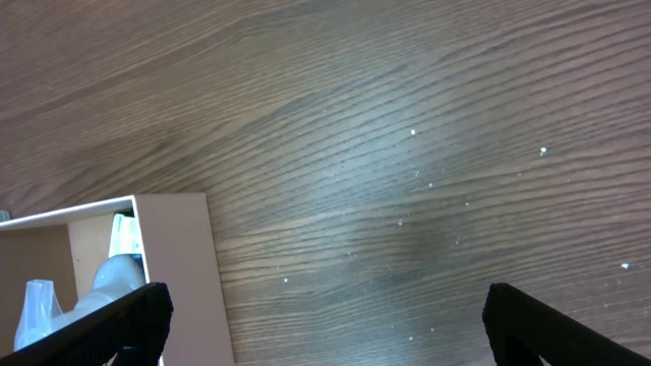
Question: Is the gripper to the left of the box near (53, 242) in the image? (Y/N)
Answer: N

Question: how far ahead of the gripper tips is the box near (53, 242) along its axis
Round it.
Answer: 9 in

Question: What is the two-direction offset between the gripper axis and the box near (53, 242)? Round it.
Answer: left 12 in; down 6 in

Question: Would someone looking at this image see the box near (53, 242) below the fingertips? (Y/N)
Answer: N

